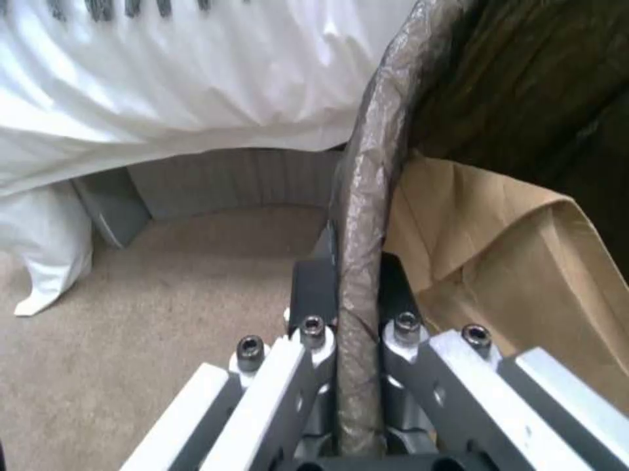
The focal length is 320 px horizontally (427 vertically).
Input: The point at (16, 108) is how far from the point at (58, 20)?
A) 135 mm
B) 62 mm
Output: A
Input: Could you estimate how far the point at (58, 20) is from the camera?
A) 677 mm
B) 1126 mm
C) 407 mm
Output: C
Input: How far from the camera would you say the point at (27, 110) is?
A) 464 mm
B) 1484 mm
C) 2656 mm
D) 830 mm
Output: A
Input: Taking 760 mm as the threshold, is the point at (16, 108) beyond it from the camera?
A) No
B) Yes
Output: A
